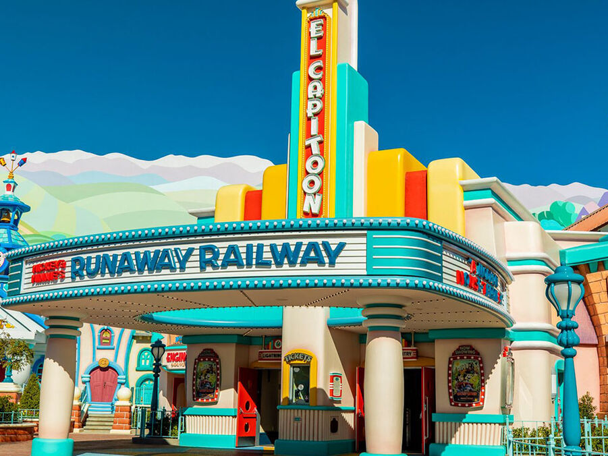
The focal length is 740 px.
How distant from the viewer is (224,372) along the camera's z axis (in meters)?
24.6

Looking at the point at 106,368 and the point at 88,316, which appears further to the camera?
the point at 106,368

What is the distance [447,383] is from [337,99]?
9.33 metres

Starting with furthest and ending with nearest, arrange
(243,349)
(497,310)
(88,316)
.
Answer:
(243,349)
(88,316)
(497,310)

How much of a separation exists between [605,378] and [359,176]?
12929mm

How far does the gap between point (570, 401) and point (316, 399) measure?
9.53 metres

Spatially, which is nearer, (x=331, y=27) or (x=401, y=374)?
(x=401, y=374)

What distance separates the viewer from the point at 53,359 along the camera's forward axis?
62.8 feet

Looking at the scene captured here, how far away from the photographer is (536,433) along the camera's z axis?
19.6 m

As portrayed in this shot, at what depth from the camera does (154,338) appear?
3545 centimetres

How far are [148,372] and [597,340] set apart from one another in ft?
72.8

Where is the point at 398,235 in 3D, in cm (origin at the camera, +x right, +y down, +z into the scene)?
(187, 14, 1454)

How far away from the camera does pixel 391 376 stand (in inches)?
588

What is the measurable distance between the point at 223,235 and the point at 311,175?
26.1 ft

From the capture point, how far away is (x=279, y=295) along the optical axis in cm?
1601

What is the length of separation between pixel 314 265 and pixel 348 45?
12.1m

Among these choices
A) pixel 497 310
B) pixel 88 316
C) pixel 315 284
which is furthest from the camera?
pixel 88 316

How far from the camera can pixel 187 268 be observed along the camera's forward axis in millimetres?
15765

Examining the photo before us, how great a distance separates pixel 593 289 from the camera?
93.1ft

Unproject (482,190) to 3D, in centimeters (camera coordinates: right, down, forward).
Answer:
(536, -112, 2189)

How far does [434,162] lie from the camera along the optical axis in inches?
895

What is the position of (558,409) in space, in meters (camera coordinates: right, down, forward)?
(8.68, 6.21, 24.82)

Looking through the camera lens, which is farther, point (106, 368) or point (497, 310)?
point (106, 368)
